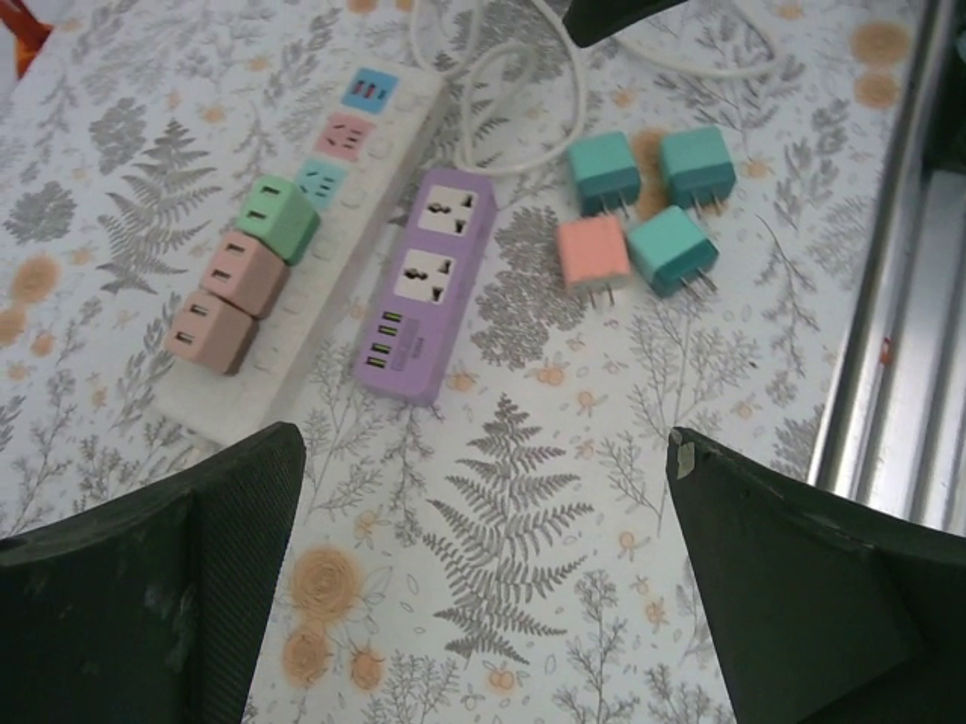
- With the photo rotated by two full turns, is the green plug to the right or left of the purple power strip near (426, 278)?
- Left
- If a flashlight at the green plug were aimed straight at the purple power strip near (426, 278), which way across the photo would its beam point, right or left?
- Right
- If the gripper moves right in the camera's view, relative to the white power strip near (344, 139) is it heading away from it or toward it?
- Away from it
